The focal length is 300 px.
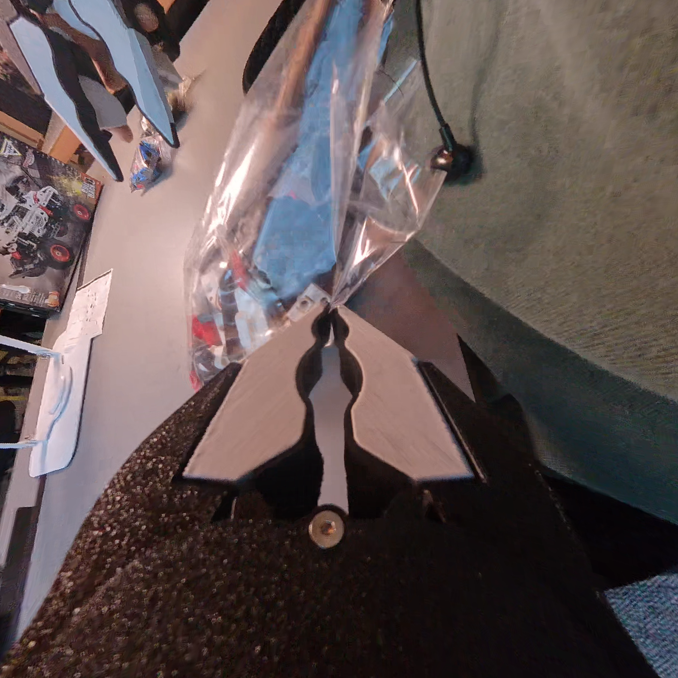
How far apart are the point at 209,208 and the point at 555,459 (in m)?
0.232

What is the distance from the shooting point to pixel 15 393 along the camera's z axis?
279.8 cm

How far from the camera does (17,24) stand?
0.199 metres

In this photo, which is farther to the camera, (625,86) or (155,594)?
(625,86)

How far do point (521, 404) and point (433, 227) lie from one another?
88 millimetres

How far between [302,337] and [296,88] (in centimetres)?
11.6

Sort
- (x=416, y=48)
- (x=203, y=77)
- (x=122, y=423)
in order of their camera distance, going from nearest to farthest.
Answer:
1. (x=416, y=48)
2. (x=122, y=423)
3. (x=203, y=77)

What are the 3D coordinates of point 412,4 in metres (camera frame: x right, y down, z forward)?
(0.039, -0.178, 0.160)

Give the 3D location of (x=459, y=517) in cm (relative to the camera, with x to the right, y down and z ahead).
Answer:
(2.3, 3.4, 5.8)

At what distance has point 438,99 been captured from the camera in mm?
125

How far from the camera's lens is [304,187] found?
0.144m

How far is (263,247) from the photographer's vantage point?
161mm

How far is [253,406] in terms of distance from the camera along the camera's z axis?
0.266ft

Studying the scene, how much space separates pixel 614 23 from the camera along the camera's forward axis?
7.7 cm

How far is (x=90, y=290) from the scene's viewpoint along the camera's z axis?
481 millimetres

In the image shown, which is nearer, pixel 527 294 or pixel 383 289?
pixel 527 294

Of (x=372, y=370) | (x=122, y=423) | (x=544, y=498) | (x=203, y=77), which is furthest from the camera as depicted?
(x=203, y=77)

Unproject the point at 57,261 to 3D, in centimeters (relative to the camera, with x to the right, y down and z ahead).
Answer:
(-51.5, -14.3, 54.6)

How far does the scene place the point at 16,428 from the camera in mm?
1750

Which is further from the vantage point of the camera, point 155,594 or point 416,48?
point 416,48

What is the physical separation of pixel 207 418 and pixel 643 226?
119 millimetres

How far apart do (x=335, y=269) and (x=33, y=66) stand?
27.3cm

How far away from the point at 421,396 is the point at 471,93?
0.402 ft
